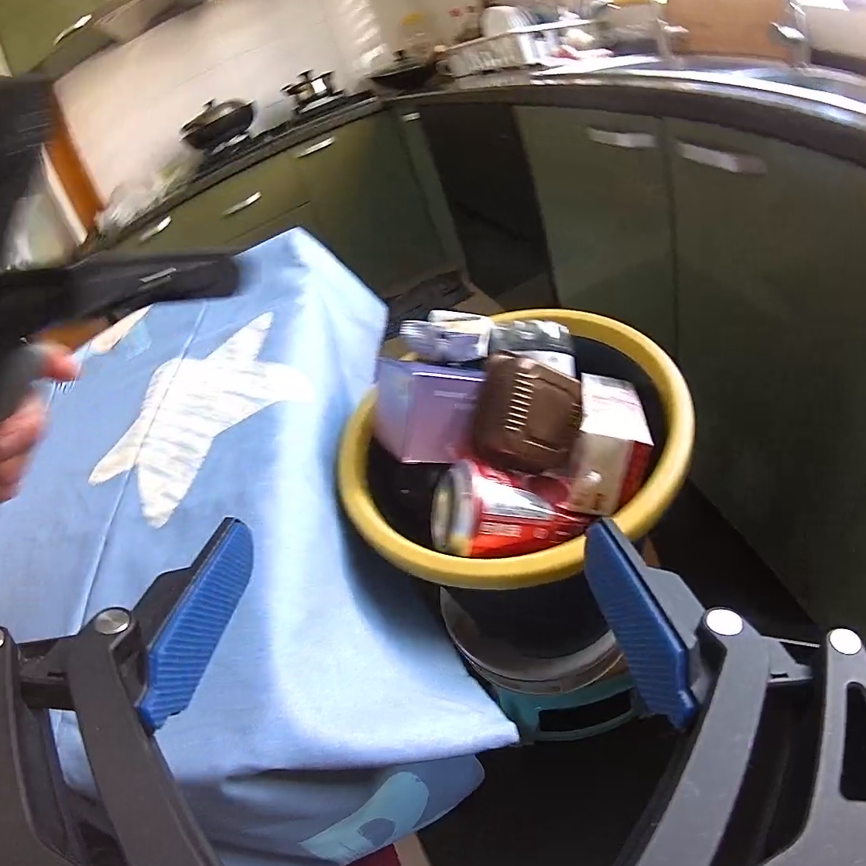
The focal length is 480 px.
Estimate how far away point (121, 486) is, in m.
0.302
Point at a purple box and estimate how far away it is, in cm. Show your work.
Position in the image: (424, 405)
Edge pixels: (422, 462), (431, 364)
Apparent size = √((431 − 422)² + (462 − 364)²) = 98 px
Physical size ≈ 5.9 cm
Distance = focal length × physical size ÷ apparent size = 480 × 5.9 ÷ 98 = 28.9 cm
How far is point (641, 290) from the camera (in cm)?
72.1
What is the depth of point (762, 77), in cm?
43.3
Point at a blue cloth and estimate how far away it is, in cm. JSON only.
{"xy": [334, 726], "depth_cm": 15.8}
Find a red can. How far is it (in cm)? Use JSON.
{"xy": [484, 509], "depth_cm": 24.1}
